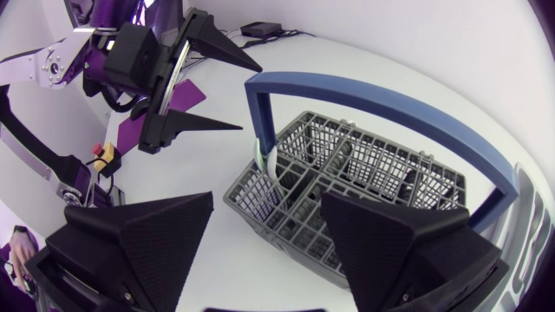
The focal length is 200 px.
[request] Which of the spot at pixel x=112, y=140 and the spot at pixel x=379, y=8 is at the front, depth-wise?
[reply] spot at pixel x=379, y=8
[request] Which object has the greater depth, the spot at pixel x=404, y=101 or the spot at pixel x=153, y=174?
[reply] spot at pixel x=153, y=174
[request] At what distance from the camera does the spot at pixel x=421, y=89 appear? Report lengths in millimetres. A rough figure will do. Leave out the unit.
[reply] 406
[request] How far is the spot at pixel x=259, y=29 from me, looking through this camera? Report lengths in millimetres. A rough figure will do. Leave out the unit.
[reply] 843
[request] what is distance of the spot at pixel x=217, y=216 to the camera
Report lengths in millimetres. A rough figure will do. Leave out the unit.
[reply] 299
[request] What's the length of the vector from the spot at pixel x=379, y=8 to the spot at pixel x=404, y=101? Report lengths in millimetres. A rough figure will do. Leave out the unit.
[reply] 639
